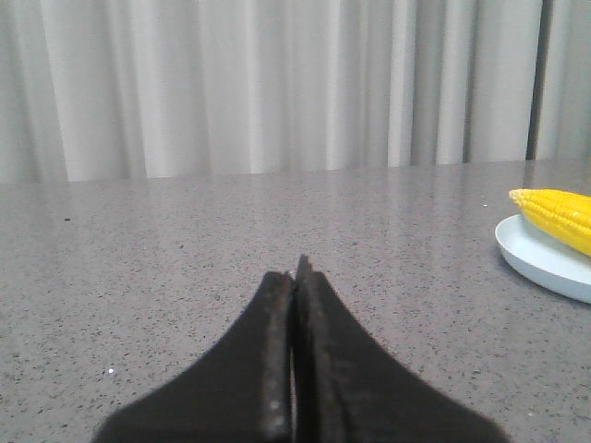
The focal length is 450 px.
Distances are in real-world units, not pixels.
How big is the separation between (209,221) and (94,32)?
0.391 metres

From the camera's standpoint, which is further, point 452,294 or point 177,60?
point 177,60

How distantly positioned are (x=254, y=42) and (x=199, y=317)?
0.506 meters

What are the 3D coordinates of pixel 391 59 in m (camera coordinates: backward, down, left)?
(-0.745, -0.232, -0.155)

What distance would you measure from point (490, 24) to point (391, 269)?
0.555 meters

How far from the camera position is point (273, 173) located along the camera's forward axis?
2.517 feet

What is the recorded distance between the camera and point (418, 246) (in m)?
0.440

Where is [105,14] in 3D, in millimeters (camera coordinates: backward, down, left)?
(-708, -289, 295)

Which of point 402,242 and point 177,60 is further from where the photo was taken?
point 177,60

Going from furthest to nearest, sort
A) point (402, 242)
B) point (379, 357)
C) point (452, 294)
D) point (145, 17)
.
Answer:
point (145, 17) → point (402, 242) → point (452, 294) → point (379, 357)

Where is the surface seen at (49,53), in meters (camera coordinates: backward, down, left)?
(-0.694, -0.224, 0.375)

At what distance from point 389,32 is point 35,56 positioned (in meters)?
0.558

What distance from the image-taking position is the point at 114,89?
29.08 inches

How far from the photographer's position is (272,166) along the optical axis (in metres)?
0.782

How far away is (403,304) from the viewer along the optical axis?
33.7cm

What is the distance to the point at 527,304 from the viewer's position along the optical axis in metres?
0.332

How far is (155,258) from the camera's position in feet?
1.422

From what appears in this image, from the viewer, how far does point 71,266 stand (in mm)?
427

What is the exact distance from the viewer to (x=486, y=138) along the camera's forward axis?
805 millimetres

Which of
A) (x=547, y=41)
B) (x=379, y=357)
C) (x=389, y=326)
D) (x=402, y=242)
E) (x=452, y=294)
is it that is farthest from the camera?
(x=547, y=41)

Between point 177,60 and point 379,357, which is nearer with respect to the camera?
point 379,357

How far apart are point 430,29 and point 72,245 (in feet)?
2.038

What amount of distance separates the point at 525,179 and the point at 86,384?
624mm
